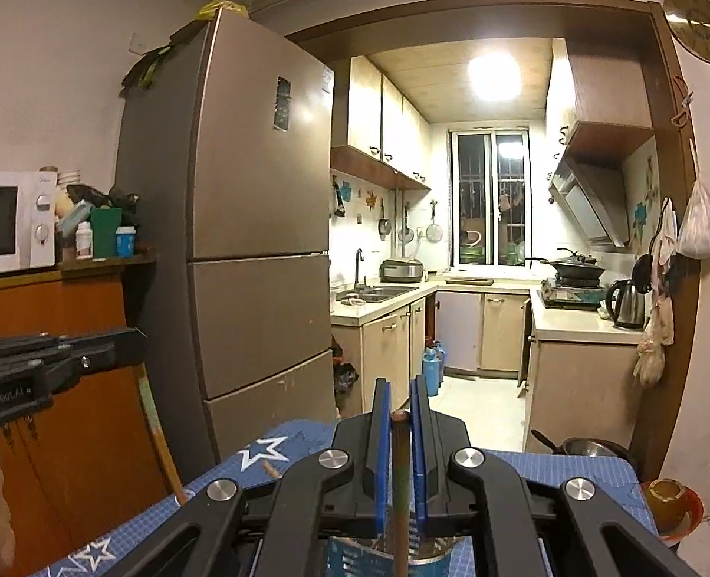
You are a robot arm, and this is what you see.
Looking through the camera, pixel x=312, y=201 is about 118.7 cm away.
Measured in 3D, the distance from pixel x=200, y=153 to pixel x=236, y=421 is 70.3 cm.
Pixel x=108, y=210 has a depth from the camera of 80.3 cm.
